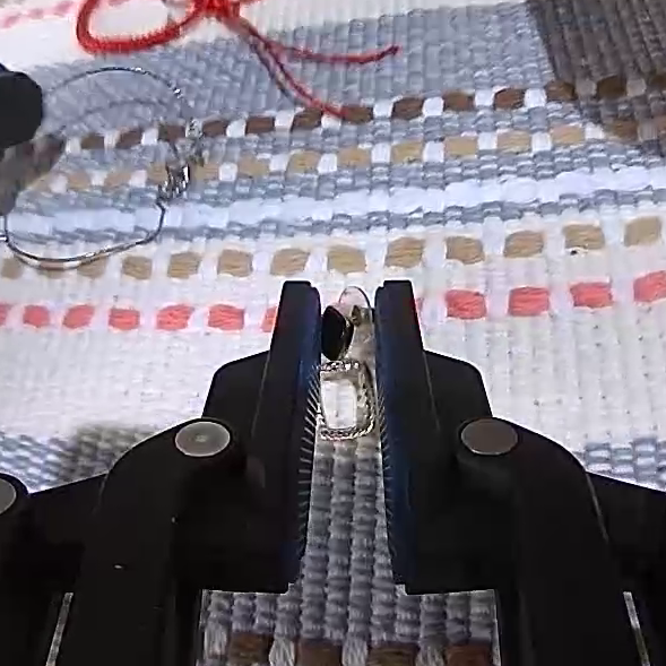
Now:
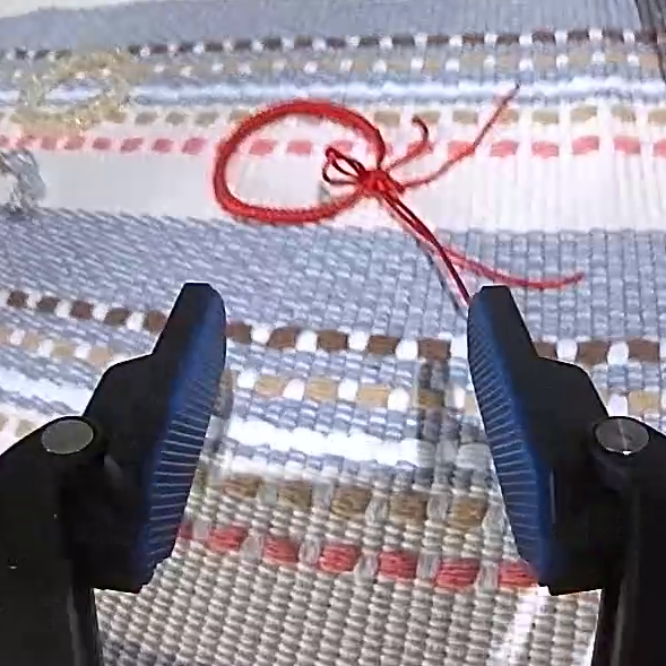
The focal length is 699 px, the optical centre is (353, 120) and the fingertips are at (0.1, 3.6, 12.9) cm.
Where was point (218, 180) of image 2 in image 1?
[81, 28]
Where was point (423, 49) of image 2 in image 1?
out of view
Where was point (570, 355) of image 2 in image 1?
[385, 114]
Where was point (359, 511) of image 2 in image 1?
[192, 273]
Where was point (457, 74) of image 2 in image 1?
out of view
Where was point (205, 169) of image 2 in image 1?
[71, 23]
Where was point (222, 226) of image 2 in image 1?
[84, 64]
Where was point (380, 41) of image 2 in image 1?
out of view
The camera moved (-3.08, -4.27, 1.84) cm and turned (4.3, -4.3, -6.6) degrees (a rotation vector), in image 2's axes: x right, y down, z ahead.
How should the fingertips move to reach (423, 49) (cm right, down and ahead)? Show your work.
Match in image 1: out of view, so can't triangulate
Depth by eye ≈ 25.1 cm
Right of the camera = (x - centre x) * depth / focal length = (423 - 353) * 25.1 / 699 = 2.5 cm
Down from the camera = (y - centre y) * depth / focal length = (49 - 120) * 25.1 / 699 = -2.5 cm
Offset = (right, down, depth) - fingertips = (2.5, -2.5, 25.1) - (0.1, 3.6, 12.9) = (2.4, -6.1, 12.2) cm
Between the fingers? no
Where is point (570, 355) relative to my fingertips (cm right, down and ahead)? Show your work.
Match in image 1: (385, 114)
Lens distortion: too large to triangulate
Depth by eye ≈ 15.3 cm
Right of the camera ≈ 5.1 cm
Down from the camera ≈ 5.6 cm
Offset = (right, down, depth) - fingertips = (5.1, 5.6, 15.3) - (0.1, 3.6, 12.9) = (5.0, 2.0, 2.4) cm
Between the fingers? no
